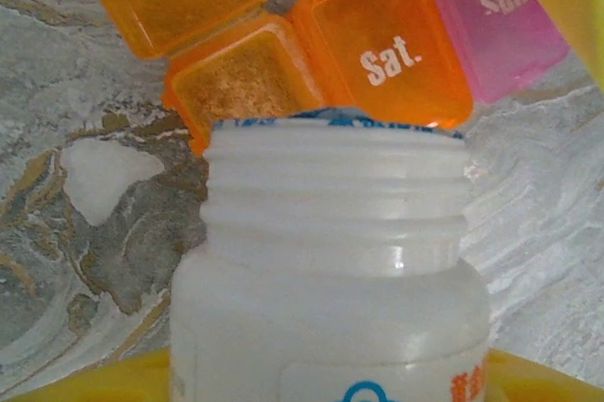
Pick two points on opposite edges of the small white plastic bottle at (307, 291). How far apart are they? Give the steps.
Physical size ≈ 4.2 cm
Endpoints: (172, 291), (486, 291)
Size in the image = 486 - 172 = 314 px
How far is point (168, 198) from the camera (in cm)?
11.0
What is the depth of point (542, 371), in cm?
7.1
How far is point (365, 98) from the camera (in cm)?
9.4
